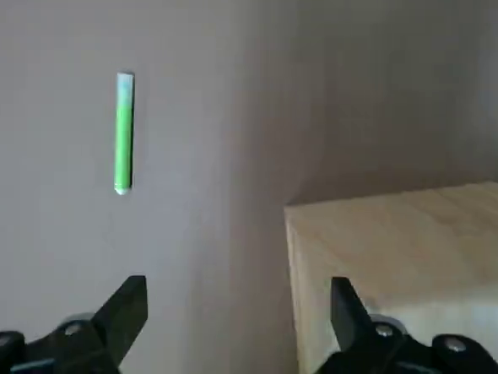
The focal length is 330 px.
sideways and up-down fingertip shift to the green stick at [126, 80] = 138 millimeters to the left, 128 millimeters up.
